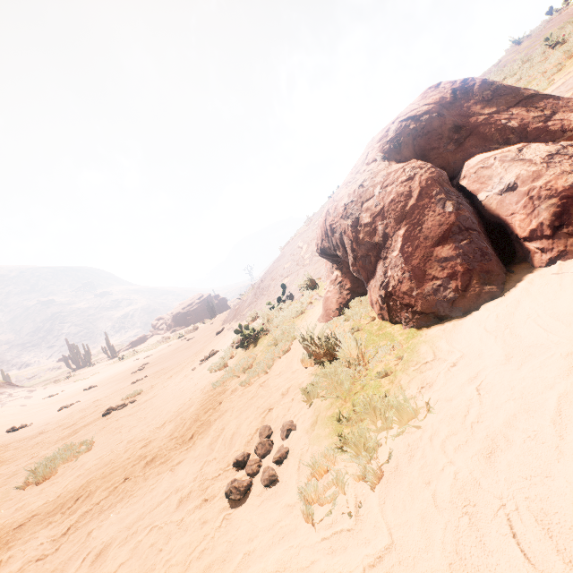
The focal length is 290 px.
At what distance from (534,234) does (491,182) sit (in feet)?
2.55

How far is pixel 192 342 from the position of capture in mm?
17125

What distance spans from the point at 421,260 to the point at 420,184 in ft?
2.79

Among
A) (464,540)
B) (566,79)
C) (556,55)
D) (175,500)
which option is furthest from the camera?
(556,55)

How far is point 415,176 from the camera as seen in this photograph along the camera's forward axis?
3154 mm

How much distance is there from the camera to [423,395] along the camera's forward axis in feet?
6.89

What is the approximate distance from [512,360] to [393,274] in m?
1.38

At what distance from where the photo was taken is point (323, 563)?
1442mm

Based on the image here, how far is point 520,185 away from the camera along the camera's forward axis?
2.69 m

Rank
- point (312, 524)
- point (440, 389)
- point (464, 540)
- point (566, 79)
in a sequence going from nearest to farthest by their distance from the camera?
point (464, 540), point (312, 524), point (440, 389), point (566, 79)

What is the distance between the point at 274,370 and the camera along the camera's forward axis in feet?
14.3

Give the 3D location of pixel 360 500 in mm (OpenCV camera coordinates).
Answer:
(429, 1244, 1662)

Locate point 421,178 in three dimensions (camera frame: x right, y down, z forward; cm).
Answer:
(147, -117, 312)

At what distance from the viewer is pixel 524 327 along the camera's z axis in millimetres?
2125

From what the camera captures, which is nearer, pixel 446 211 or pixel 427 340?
pixel 427 340

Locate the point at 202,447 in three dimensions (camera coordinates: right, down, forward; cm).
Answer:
(-97, 187, 333)

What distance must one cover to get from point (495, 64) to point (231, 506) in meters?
16.5

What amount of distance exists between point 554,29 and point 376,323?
13.7 meters

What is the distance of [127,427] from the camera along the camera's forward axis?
558 centimetres

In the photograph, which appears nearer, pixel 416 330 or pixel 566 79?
pixel 416 330

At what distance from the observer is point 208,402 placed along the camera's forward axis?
187 inches

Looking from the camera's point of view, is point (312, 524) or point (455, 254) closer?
point (312, 524)

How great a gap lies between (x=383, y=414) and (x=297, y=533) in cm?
91
